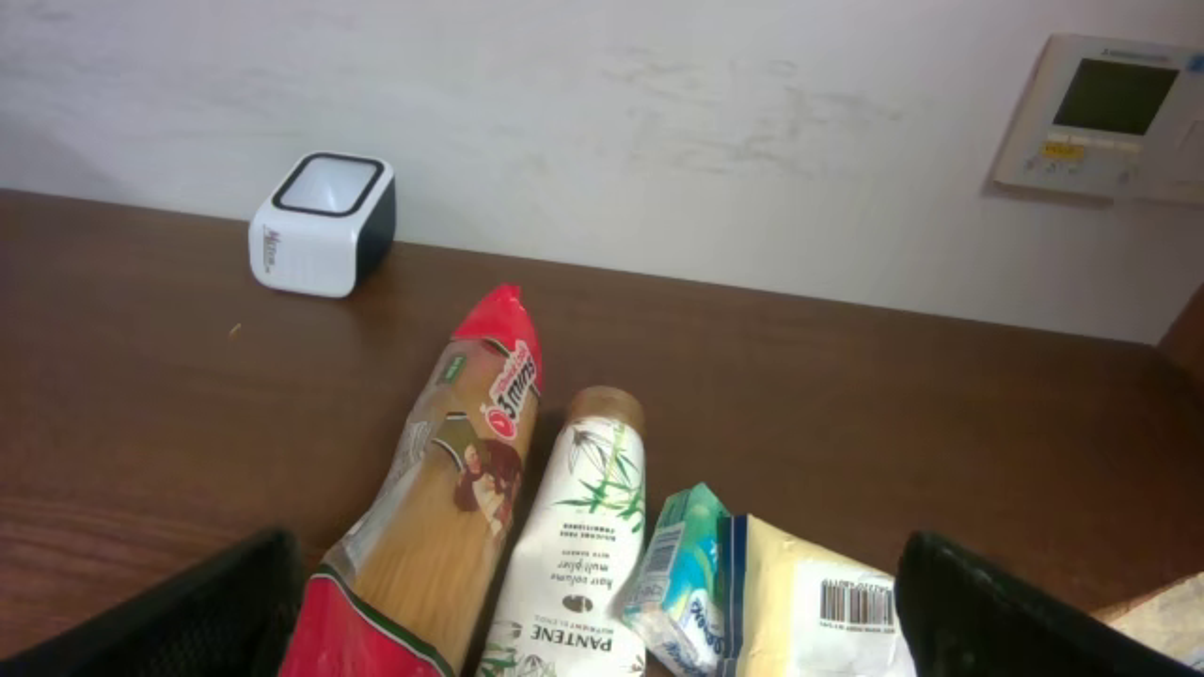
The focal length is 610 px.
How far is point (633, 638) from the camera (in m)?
0.244
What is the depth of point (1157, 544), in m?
0.368
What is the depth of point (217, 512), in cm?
30.5
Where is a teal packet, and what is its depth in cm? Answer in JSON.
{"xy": [670, 612], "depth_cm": 23.7}
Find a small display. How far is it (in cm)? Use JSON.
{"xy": [1114, 100], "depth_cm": 51.8}
